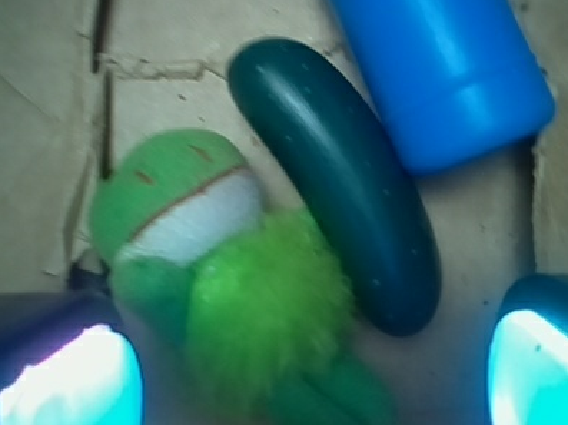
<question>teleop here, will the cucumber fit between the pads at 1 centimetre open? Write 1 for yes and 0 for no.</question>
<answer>0</answer>
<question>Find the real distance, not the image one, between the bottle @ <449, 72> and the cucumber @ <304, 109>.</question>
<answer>2.9 centimetres</answer>
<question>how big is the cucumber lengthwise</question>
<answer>6.8 centimetres</answer>
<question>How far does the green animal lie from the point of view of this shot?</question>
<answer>8.5 centimetres</answer>
